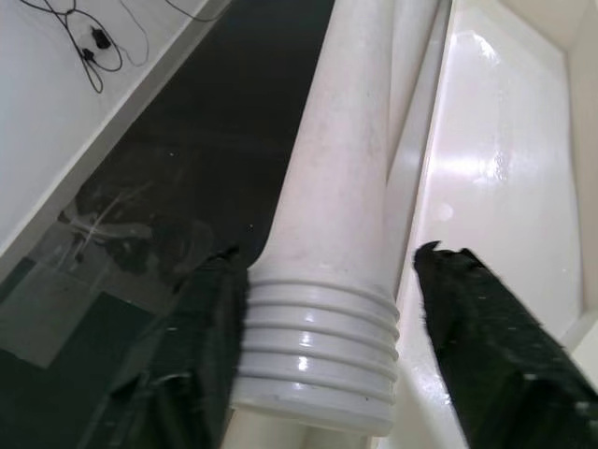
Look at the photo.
The spot at pixel (176,135) and the loose white table leg at (336,216): distance?
1: 107 mm
2: 204 mm
Answer: 2
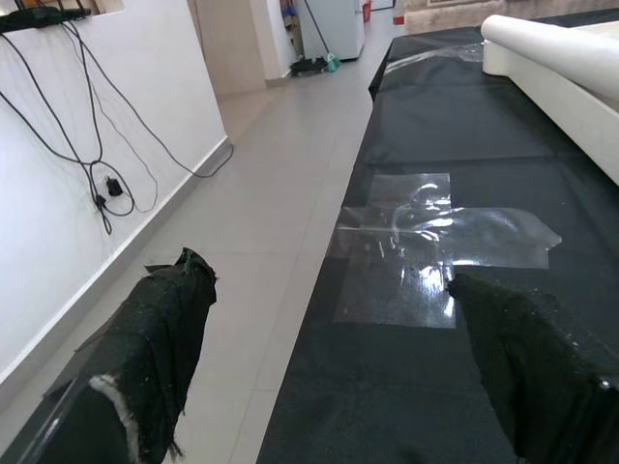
The spot at pixel (397,201) and the spot at pixel (377,330): distance?
1: 123 mm
2: 853 mm
3: 447 mm
4: 235 mm
Answer: 1
